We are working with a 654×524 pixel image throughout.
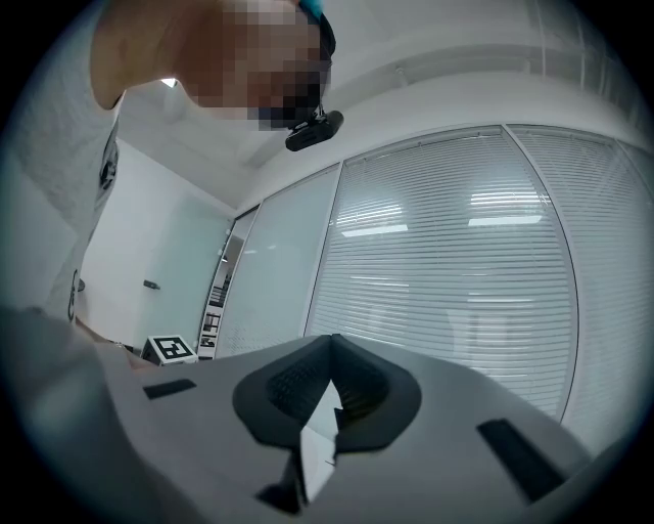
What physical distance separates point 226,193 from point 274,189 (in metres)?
1.401

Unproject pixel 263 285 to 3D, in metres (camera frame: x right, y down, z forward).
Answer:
(-0.455, 0.168, 1.024)

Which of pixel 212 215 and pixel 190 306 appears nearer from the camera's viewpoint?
pixel 190 306

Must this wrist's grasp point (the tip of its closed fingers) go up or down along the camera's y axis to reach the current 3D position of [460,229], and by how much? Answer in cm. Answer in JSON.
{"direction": "up", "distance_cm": 16.6}

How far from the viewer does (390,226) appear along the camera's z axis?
0.632m

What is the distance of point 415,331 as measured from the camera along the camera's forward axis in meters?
0.441

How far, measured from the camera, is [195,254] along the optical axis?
178.0 cm

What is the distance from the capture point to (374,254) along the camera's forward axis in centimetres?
63.3

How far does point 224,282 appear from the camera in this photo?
2.007 m

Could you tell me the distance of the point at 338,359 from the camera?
91 millimetres

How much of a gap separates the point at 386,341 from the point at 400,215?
1.671 ft

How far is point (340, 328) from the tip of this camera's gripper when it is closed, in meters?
0.544

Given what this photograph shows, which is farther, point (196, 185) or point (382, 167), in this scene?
point (196, 185)

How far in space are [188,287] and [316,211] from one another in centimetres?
208.3

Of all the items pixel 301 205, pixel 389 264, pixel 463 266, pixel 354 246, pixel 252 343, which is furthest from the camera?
pixel 301 205

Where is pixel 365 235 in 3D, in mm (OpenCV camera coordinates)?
(170, -115, 693)

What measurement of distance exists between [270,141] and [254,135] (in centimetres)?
26.1

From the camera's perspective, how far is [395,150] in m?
0.769

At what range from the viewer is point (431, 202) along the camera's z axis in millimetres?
554

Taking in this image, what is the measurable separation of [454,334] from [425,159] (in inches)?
31.51

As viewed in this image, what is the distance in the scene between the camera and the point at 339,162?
0.987 meters

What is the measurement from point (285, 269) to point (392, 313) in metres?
0.669

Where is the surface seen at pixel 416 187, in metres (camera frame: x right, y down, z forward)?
(0.406, -0.337, 0.617)

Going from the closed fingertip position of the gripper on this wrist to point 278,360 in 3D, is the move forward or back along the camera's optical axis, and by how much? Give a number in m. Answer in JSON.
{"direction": "back", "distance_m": 0.037}

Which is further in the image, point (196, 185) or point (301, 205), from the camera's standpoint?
point (196, 185)

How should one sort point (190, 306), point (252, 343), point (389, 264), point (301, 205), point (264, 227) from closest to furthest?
point (389, 264), point (252, 343), point (301, 205), point (264, 227), point (190, 306)

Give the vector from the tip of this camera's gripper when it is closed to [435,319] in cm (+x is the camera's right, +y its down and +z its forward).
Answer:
(34.9, 13.4, 31.0)
